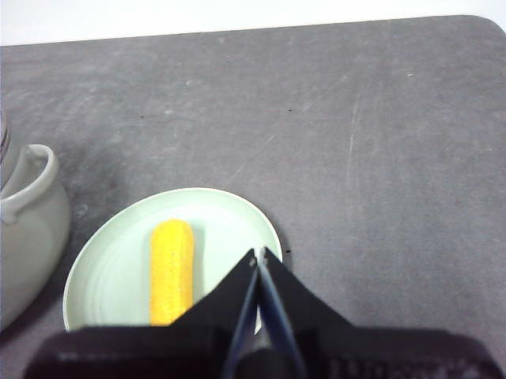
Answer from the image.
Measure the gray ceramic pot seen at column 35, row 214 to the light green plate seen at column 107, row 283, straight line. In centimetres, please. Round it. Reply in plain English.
Approximately 9 cm.

